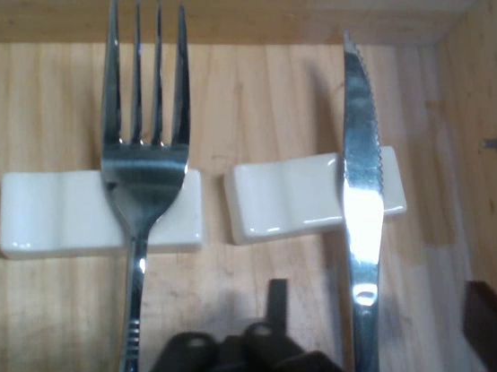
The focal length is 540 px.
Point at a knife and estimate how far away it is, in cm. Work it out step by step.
Position in the image: (361, 148)
Edges: (344, 210), (383, 208)
Apparent span = √((383 − 344)² + (210 − 208)²) = 39 px
Real span ≈ 1.7 cm
Depth = focal length × real span ÷ apparent span = 540 × 1.7 ÷ 39 = 23.5 cm
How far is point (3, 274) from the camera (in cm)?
21.1
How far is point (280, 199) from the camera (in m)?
0.225
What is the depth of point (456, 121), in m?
0.252
